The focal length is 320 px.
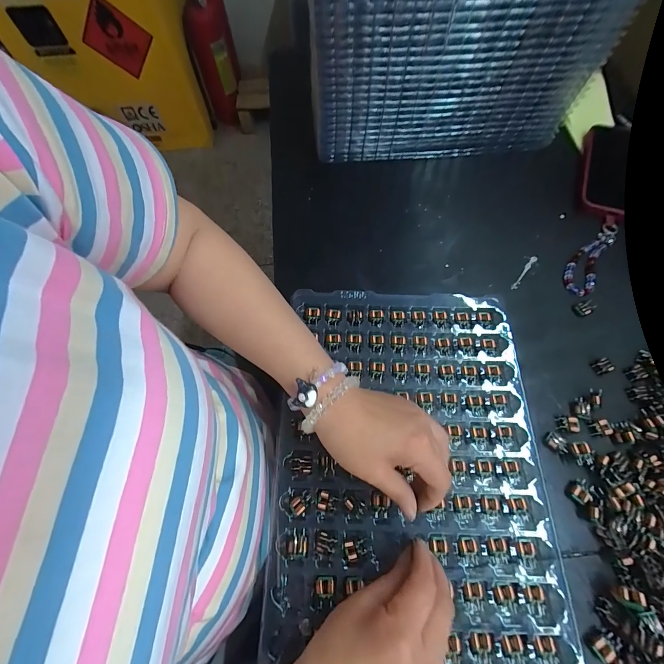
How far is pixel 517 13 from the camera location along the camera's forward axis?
32.9cm

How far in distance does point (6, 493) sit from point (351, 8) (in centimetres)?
43.8

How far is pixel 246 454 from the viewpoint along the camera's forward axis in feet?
0.871

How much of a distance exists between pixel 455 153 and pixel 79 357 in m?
0.523

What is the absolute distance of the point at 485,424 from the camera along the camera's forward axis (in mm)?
306

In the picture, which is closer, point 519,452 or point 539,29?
point 519,452

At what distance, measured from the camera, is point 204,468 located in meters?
0.167

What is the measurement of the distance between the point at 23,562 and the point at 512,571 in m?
0.311

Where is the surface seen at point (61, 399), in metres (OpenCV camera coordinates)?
(-0.102, 0.025, 0.121)

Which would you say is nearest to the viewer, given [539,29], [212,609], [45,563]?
[45,563]

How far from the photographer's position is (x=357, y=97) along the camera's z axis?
38.5 centimetres

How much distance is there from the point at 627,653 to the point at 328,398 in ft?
0.962

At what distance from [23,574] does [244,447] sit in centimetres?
16.0

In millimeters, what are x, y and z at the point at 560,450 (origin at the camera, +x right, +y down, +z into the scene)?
(215, 111, 300)

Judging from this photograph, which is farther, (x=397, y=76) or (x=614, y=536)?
(x=397, y=76)

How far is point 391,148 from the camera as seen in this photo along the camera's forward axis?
0.453 metres

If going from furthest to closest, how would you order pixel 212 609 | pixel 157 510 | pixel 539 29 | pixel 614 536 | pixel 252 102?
pixel 252 102 → pixel 539 29 → pixel 614 536 → pixel 212 609 → pixel 157 510

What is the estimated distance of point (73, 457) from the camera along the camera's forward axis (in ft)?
0.401

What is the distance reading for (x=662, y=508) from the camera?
27.1 centimetres

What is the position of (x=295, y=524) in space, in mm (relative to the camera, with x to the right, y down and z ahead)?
(-31, 164, 272)

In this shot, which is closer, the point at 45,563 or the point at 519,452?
the point at 45,563

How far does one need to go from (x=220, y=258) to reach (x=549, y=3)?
0.422m

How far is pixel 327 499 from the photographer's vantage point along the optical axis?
282mm
